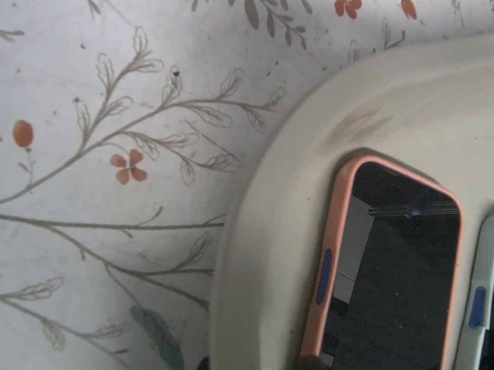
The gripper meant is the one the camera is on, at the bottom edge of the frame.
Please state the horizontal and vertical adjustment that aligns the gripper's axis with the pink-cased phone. 3.7 cm right, then 4.0 cm up
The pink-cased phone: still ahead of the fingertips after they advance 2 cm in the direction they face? Yes
